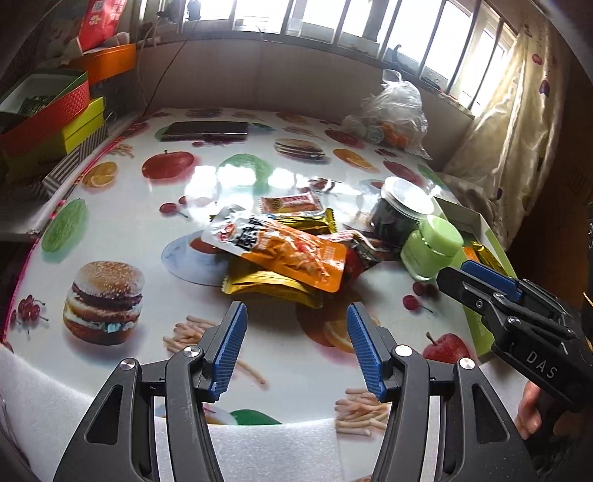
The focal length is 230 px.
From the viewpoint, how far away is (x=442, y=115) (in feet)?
1.84

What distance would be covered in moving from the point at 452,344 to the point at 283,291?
195mm

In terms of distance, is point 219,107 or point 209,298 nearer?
point 209,298

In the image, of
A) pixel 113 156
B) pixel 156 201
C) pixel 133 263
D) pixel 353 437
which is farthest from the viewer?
pixel 113 156

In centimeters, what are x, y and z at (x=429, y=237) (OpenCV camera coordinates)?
(13.9, -1.2, 20.6)

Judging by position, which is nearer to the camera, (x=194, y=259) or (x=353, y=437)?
(x=353, y=437)

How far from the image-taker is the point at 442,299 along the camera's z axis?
0.745ft

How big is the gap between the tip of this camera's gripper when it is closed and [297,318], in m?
0.06

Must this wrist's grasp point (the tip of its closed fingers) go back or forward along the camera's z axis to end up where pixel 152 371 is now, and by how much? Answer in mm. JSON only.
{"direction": "back", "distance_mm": 64}

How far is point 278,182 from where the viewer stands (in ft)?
0.98

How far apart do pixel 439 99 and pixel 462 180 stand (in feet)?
0.95

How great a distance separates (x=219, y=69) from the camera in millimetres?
426

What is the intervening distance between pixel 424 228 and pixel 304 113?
50.1 cm

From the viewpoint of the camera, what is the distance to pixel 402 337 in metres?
0.19

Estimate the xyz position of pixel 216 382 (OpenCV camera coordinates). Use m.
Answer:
(-0.028, 0.047, 0.067)

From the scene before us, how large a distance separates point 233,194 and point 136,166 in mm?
175

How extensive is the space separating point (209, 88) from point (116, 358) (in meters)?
0.61

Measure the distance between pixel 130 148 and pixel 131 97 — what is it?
286 millimetres

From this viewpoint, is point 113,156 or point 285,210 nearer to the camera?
point 285,210

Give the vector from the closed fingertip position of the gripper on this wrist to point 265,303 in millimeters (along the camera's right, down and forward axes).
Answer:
(-24, 10, 55)

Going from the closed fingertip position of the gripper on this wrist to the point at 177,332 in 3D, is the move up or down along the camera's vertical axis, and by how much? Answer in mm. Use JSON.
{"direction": "down", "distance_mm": 30}

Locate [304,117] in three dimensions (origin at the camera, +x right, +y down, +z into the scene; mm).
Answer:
(24, -342, 522)

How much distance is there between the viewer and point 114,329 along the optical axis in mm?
135

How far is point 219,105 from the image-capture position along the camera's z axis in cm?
49.4

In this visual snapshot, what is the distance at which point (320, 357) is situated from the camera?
165mm

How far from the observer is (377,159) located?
439mm

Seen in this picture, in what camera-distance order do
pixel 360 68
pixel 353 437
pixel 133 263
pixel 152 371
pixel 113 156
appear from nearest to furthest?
pixel 152 371 → pixel 353 437 → pixel 133 263 → pixel 113 156 → pixel 360 68
